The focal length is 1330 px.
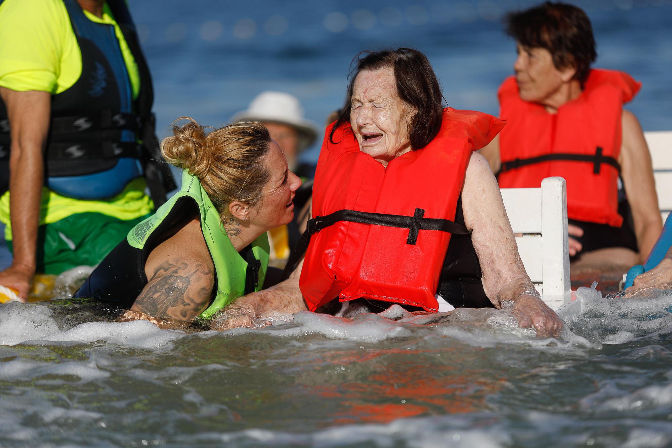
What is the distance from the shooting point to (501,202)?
6.30 meters

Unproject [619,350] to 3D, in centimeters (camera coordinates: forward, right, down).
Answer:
(533, 114, 51)

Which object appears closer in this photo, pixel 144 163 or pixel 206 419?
pixel 206 419

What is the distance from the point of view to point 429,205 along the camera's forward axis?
620 cm

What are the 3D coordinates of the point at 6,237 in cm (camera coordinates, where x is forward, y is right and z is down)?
(823, -204, 8)

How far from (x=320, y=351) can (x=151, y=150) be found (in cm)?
349

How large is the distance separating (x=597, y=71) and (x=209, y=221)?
4.52m

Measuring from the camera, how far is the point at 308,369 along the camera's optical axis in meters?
5.11

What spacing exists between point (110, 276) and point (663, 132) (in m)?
5.49

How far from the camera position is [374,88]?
6352 millimetres

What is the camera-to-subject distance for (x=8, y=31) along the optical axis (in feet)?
24.2

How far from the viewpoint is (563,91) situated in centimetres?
968

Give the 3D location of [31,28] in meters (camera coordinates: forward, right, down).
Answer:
(7.35, -1.68, -1.08)

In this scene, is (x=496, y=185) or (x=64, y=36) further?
(x=64, y=36)

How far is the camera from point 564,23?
923 cm

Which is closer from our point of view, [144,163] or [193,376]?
[193,376]

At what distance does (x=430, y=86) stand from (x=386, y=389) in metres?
2.12

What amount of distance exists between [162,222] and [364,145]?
110 cm

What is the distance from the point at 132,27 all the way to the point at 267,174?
9.65 feet

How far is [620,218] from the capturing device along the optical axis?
911 centimetres

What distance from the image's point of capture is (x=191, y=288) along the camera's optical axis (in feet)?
19.8

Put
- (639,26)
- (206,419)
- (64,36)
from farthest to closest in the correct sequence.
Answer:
(639,26) > (64,36) > (206,419)

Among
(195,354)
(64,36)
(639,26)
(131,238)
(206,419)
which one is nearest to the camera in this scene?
(206,419)
